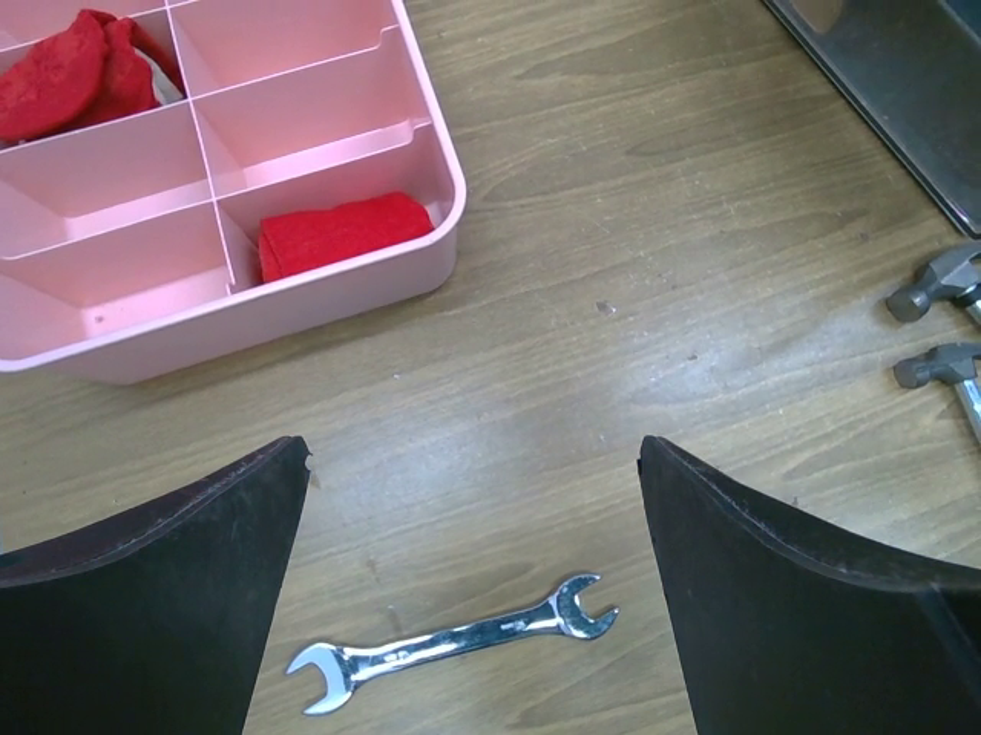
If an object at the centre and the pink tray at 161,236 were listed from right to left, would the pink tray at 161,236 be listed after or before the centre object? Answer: After
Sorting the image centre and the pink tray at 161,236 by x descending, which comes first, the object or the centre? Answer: The centre
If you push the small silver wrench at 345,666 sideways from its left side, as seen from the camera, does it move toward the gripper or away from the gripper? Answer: Toward the gripper
